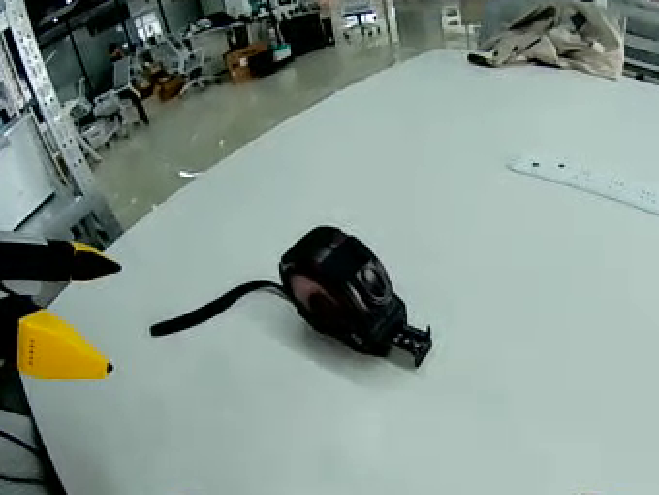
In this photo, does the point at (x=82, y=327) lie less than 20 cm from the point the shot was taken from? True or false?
False.

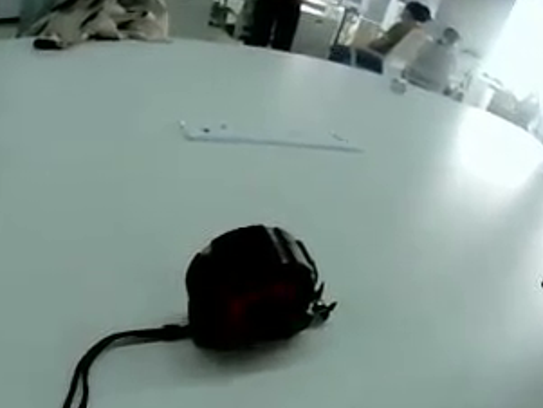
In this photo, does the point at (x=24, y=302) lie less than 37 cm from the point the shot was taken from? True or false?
True.

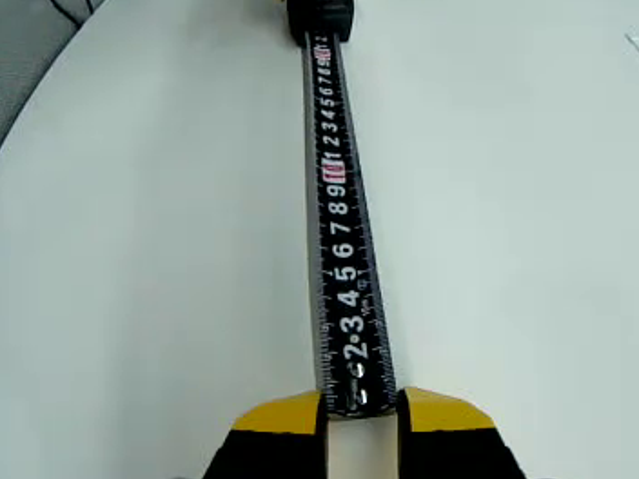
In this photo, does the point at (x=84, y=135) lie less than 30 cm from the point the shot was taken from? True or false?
True.

